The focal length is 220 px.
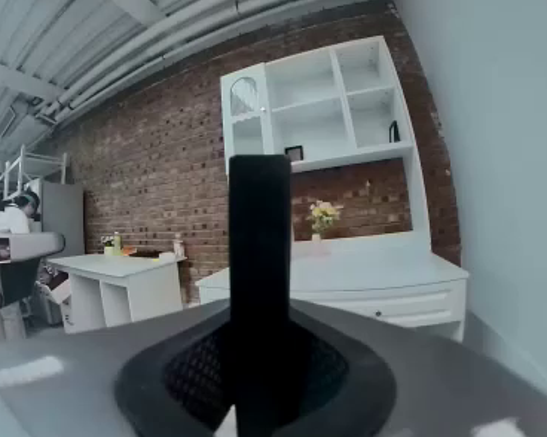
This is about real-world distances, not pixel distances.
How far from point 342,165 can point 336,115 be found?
1.025 feet

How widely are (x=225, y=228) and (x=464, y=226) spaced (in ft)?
5.012

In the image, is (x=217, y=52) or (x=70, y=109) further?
(x=70, y=109)

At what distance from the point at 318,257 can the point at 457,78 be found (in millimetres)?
1205

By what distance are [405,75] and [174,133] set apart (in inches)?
71.20

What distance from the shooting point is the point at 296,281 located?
2.796 feet

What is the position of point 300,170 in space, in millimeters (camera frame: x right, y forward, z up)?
(159, 1260, 274)

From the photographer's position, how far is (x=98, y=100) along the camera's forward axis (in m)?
2.032

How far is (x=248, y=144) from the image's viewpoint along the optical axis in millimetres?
1172

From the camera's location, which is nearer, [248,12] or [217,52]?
[248,12]

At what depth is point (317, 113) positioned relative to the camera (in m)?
1.199

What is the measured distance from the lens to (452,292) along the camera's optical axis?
0.624 m

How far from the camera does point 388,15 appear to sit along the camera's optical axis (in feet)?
3.806

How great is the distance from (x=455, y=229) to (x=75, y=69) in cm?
391.7

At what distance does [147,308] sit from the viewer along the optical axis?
128.4 cm

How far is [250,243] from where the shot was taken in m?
0.087

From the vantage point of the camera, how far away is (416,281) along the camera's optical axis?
26.57 inches

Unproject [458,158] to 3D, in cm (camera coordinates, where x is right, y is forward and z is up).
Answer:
(105.9, 105.5, 30.6)

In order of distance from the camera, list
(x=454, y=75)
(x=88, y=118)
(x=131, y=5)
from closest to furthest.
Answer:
(x=454, y=75) → (x=131, y=5) → (x=88, y=118)

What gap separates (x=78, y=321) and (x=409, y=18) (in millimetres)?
3384

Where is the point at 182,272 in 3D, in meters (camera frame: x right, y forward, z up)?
(-0.722, 1.721, -0.447)

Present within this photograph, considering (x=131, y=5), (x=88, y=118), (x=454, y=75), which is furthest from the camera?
(x=88, y=118)
